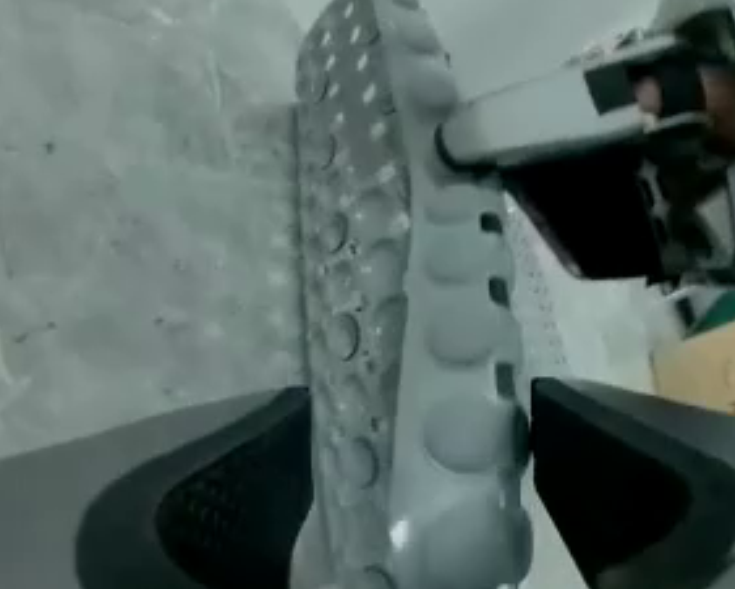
camera to the surface at <707, 90> distance pls
I need it in millimetres. A rough figure will do. -> roughly 93 mm
how far apart the surface at <194, 145> and the surface at <236, 137>
I need it in millimetres. A rough figure will do. -> roughly 37 mm
Give me the range from the camera to the surface at <200, 179>. I need it in millimetres. A rough figure will do. -> roughly 246 mm
From the camera, how far is the surface at <236, 137>, in millimetres? A rough figure will do. -> roughly 276 mm
What's the camera's distance to the surface at <194, 145>, in millimetres? A rough figure will do. -> roughly 250 mm
How far is the surface at <629, 69> from where the picture was taken, in millimetres? A rough figure will do. -> roughly 101 mm
In this picture, how far from the camera is the surface at <304, 556>, in millimetres? A rough figure will do. -> roughly 219 mm
What depth would a depth sensor at the camera report for the surface at <108, 71>, in millimetres? A rough figure will do. -> roughly 213 mm
